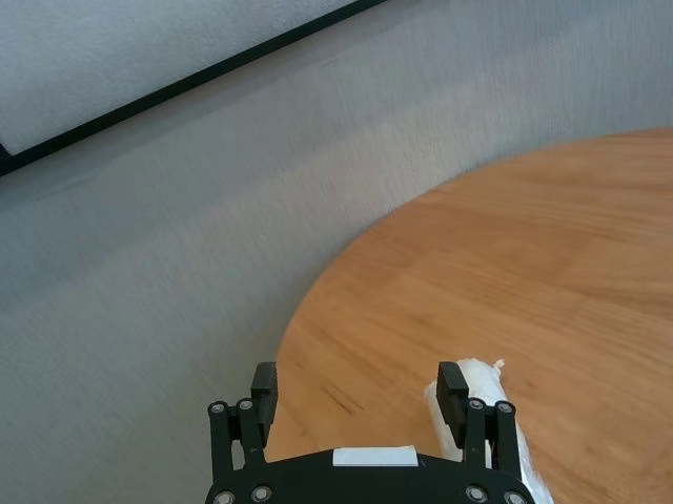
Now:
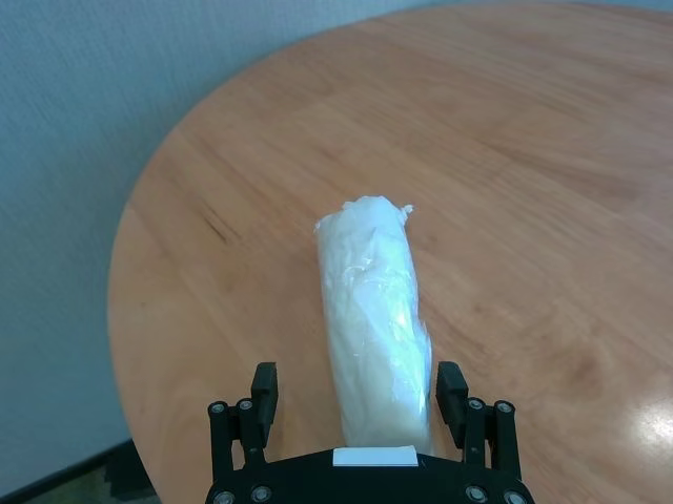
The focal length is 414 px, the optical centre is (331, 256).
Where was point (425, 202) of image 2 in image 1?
[514, 350]
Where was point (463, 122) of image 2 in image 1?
[530, 268]
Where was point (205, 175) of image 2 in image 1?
[324, 357]
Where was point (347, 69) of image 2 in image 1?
[419, 240]
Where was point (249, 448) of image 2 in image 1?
on the gripper
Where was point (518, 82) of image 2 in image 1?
[571, 220]
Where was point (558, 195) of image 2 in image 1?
[639, 323]
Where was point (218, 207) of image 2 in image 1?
[340, 383]
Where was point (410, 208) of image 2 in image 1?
[502, 362]
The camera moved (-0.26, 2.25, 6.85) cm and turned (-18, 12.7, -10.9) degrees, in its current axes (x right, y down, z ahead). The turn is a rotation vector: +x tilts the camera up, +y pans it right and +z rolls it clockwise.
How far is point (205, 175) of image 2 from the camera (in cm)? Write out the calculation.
In image 1: (324, 357)
Lens distortion: small
With the camera's turn undone = (324, 357) rotated by (18, -12.7, 10.9) degrees = (225, 214)
Parallax in y = 214 - 175 = 39 px
Pixels from centre = 214 - 256 = -42 px
Depth = (focal length × move down - pixels from centre × move ahead) / parallax = (414 × 2.25 - (-42) × 6.85) / 39 = (931.5 - (-287.7)) / 39 = 1219.2 / 39 = 31.3 cm
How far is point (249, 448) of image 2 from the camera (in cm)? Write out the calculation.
In image 1: it moves with the camera, so can't triangulate
Estimated depth ≈ 12.6 cm
